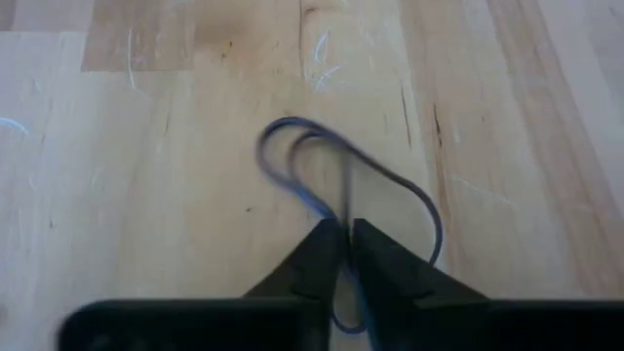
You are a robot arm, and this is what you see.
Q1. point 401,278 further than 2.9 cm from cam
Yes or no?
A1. Yes

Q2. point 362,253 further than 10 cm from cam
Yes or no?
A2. No

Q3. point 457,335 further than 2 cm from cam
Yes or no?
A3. Yes

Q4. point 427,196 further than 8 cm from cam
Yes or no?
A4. Yes

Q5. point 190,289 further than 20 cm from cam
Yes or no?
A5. No

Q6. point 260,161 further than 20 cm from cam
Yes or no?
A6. No

